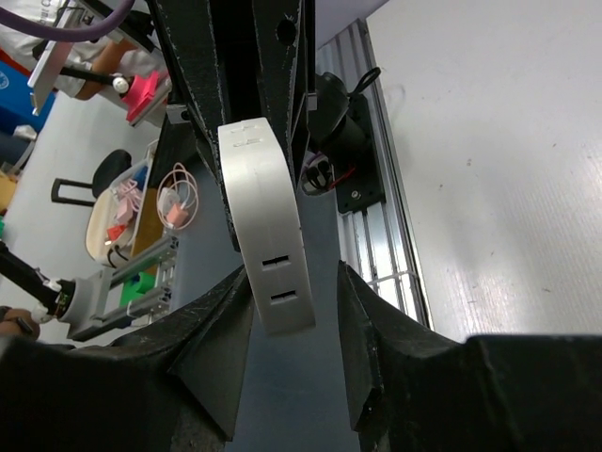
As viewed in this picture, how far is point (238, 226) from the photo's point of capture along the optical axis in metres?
0.094

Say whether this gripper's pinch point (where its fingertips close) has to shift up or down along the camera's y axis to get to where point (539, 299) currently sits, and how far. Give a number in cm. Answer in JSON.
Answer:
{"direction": "down", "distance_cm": 4.9}

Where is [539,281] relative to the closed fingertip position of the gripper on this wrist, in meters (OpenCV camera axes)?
(0.215, 0.033, 0.184)

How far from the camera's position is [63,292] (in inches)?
33.93

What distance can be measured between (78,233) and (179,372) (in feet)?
5.893

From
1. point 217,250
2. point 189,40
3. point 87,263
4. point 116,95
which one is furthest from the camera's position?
point 87,263

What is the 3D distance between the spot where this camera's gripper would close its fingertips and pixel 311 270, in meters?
0.374

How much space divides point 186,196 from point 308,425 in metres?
0.563

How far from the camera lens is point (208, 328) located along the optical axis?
3.29 inches

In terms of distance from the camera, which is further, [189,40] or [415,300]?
[415,300]

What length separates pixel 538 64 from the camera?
0.413 m

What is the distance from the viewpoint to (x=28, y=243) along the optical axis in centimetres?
164.7

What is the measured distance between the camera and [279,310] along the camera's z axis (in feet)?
0.365

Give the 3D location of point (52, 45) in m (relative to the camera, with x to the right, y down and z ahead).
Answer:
(-0.491, -0.342, 0.701)

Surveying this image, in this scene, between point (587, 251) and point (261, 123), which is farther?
point (587, 251)

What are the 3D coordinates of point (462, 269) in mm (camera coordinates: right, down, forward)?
(160, 48, 383)

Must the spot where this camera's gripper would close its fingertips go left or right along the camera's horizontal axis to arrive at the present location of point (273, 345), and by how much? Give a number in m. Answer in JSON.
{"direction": "left", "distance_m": 0.044}

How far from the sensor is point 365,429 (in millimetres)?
79

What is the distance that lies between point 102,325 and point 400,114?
779 mm

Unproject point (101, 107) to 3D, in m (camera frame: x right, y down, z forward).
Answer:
(-1.146, -0.642, 2.025)

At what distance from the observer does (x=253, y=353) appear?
0.536 m

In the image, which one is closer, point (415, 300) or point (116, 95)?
point (415, 300)

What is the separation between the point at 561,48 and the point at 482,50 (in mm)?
94

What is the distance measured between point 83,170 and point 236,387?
208.4cm

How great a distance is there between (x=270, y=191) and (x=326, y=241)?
43.3 cm

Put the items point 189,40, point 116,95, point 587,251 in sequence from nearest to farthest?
point 189,40, point 587,251, point 116,95

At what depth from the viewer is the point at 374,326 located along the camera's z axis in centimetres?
8.3
